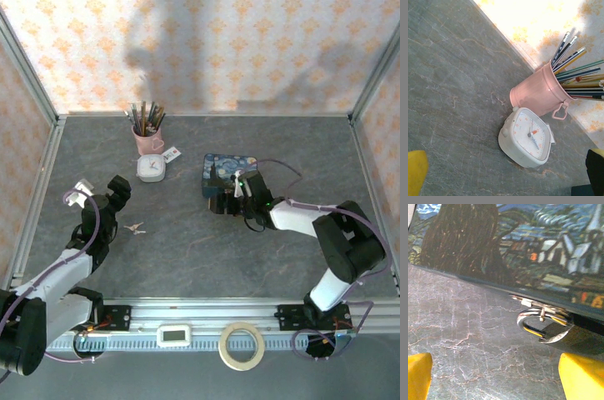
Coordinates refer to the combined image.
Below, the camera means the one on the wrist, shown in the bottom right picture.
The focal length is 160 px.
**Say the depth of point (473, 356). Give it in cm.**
14.7 cm

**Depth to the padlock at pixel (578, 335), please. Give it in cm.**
8.6 cm

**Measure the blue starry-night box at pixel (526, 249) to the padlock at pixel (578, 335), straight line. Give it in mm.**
56 mm

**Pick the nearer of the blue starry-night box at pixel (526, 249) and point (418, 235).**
The blue starry-night box at pixel (526, 249)

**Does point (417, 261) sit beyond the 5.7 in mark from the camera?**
No

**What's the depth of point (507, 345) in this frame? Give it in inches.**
5.3 in

